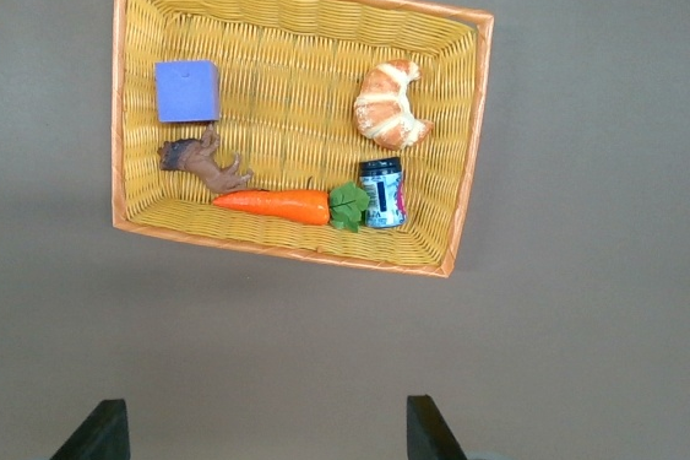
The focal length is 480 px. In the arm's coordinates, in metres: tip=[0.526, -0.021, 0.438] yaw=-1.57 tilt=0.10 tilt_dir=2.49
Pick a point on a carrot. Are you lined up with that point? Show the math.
Carrot: at (304, 205)
Where the gripper would land: (308, 217)
Error right in the image ≈ -0.004 m
Error up in the image ≈ 0.014 m
Image right, in the arm's axes = (cos(yaw), sin(yaw)) = (cos(-1.57), sin(-1.57)) = (0.001, -1.000)
Image up, in the arm's axes = (-sin(yaw), cos(yaw)) = (1.000, 0.001)
Move = error right * image right + error up * image up = -0.004 * (0.001, -1.000) + 0.014 * (1.000, 0.001) = (0.014, 0.004) m
New position = tip + move = (0.526, -0.021) + (0.014, 0.004) = (0.540, -0.017) m
Length of the move = sqrt(0.014^2 + 0.004^2) = 0.015 m
Lined up (within 0.02 m)? 0.015 < 0.02, so yes
